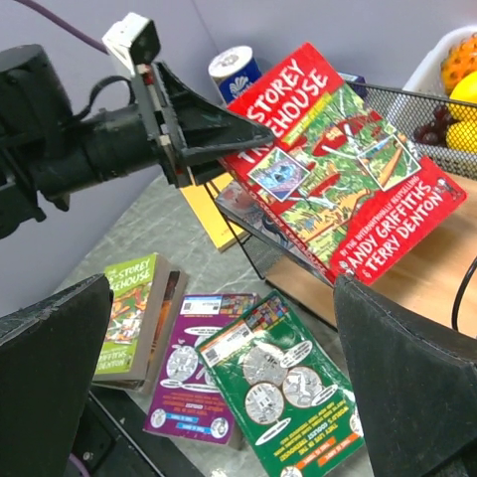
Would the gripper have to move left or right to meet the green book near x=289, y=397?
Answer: Hmm, right.
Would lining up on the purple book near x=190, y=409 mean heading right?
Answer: no
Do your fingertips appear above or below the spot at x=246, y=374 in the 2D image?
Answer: The fingertips appear above the spot at x=246, y=374 in the 2D image.
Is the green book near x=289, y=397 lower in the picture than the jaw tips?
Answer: Yes.
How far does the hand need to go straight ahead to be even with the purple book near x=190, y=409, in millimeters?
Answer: 65mm from the fingertips.
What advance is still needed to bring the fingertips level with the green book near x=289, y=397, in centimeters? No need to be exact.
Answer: Looks like 6cm.
